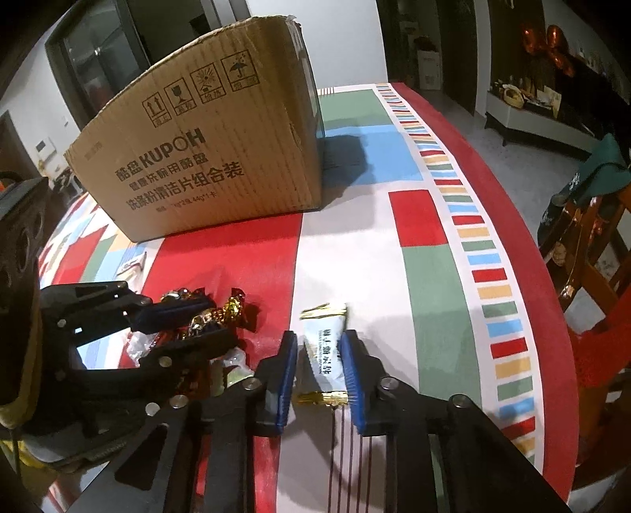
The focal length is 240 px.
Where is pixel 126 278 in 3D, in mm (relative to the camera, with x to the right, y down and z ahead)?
(-196, 7, 191)

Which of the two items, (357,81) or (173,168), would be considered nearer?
(173,168)

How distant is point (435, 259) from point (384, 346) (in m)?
0.067

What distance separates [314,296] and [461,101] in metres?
3.086

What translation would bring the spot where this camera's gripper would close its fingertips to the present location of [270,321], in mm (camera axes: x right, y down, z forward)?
(-31, -6, 18)

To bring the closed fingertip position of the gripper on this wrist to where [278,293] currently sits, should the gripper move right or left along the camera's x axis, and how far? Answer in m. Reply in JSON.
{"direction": "left", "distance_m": 0.028}

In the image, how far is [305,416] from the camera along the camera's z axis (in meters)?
0.111

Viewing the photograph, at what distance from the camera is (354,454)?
0.310ft

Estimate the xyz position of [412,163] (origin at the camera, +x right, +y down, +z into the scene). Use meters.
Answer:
(0.091, -0.105, 0.208)

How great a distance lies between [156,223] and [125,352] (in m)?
0.130

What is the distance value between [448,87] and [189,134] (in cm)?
338.2

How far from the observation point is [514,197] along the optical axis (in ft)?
3.528

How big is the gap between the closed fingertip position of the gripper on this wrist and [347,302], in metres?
0.028

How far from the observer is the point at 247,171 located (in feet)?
0.518

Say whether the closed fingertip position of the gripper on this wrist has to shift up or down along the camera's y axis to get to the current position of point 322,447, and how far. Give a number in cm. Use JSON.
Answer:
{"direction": "down", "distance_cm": 5.2}

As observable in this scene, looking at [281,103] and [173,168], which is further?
[173,168]

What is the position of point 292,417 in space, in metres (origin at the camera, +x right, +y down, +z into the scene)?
(-0.014, 0.077, 0.111)

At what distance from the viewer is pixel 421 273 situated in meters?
0.143

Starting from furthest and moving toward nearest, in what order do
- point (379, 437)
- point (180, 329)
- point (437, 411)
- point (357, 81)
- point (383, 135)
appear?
1. point (357, 81)
2. point (383, 135)
3. point (180, 329)
4. point (379, 437)
5. point (437, 411)

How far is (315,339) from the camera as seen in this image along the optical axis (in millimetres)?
125

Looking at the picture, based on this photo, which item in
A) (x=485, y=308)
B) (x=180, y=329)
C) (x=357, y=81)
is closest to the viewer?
(x=485, y=308)

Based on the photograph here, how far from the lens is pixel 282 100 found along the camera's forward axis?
0.115m

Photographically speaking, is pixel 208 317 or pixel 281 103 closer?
pixel 281 103

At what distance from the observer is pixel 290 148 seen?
14.3cm

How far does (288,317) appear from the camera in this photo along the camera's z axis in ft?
0.478

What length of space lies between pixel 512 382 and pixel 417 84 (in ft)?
11.539

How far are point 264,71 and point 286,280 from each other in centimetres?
13.2
